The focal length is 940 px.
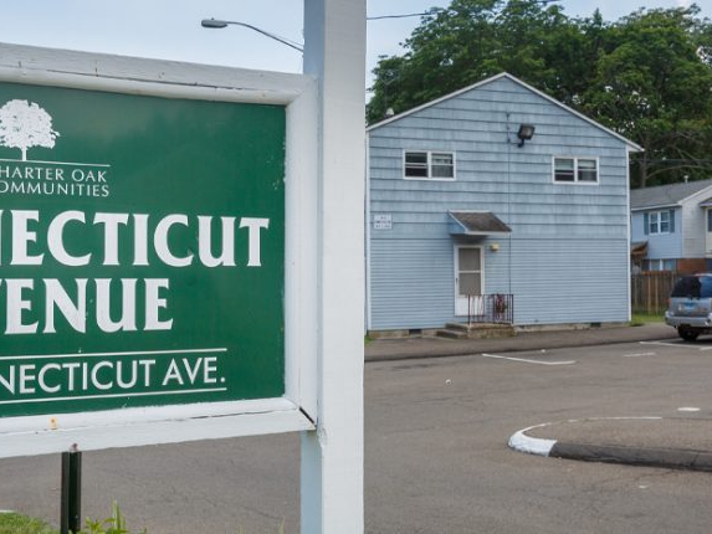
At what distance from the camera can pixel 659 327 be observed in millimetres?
28383

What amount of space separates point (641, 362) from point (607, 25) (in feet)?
169

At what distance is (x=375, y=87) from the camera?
68.6 m

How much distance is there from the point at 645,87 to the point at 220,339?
2299 inches

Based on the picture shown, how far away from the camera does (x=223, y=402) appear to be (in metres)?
3.20

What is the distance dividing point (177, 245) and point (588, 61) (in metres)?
64.8

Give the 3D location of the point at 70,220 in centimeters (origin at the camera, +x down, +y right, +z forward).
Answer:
(-15, -90, 303)

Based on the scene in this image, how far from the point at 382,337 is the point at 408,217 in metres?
3.48

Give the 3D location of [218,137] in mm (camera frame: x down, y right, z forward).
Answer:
(-440, -465, 3228)

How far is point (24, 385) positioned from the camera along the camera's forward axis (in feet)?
9.74

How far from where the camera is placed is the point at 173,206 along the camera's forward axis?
124 inches

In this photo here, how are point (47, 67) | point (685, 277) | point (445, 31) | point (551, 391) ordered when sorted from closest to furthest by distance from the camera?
point (47, 67) → point (551, 391) → point (685, 277) → point (445, 31)

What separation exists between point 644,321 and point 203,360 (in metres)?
30.7

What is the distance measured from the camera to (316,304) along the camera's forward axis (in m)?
3.27

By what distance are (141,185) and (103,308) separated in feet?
1.36

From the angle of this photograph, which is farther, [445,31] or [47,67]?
[445,31]

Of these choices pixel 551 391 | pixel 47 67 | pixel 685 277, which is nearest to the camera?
pixel 47 67

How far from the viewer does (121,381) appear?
3080 mm

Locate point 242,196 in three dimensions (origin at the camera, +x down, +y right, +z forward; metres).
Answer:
(-0.24, -0.38, 3.24)

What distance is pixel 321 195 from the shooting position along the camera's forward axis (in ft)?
10.7

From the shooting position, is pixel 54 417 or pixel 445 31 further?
pixel 445 31

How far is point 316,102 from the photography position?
10.8 feet

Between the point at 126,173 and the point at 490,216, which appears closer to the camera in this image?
the point at 126,173
